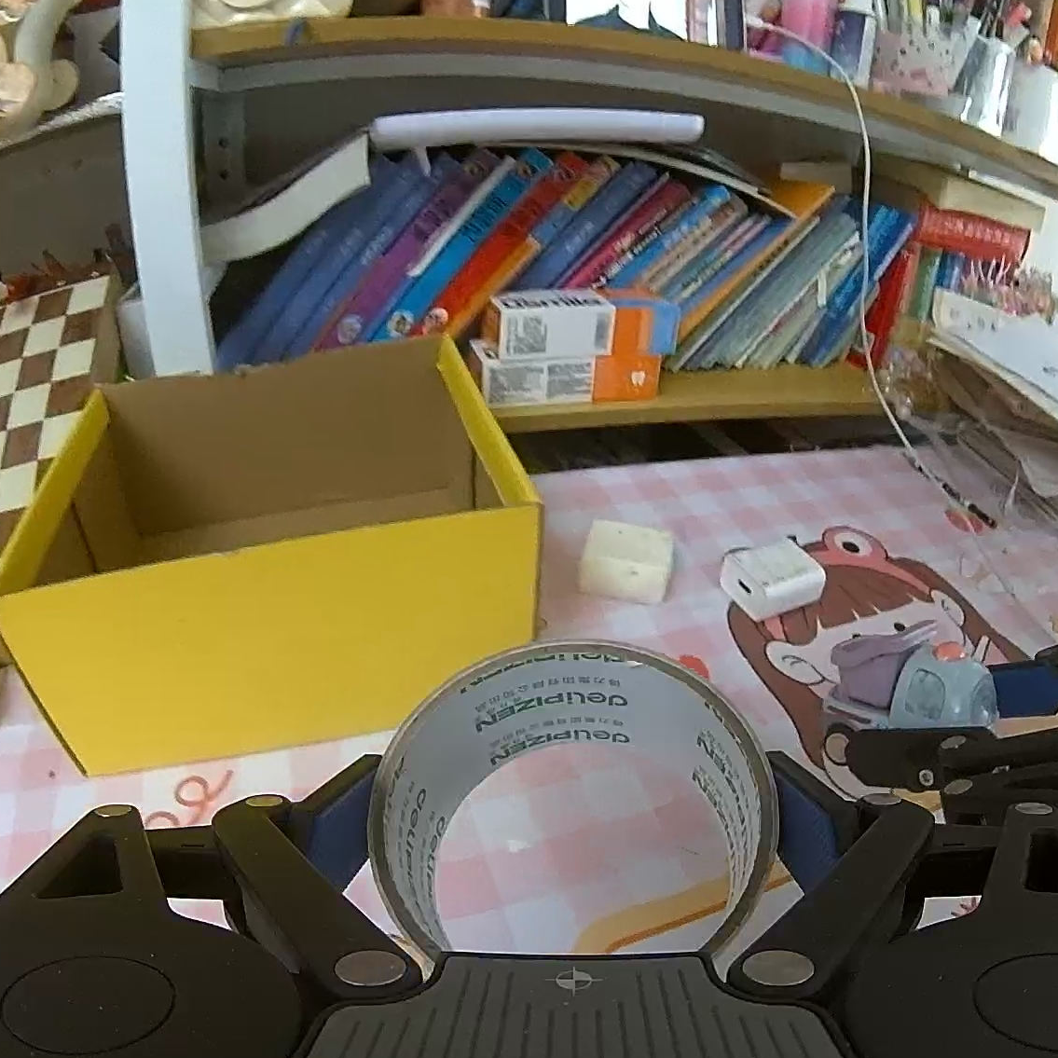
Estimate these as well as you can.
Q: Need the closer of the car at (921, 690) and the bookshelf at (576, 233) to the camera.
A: the car
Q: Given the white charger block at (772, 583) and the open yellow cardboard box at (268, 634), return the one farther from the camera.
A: the white charger block
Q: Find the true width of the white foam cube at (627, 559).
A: roughly 2.1 inches
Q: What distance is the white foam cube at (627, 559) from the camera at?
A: roughly 15.7 inches
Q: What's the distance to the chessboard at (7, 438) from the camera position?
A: roughly 12.7 inches
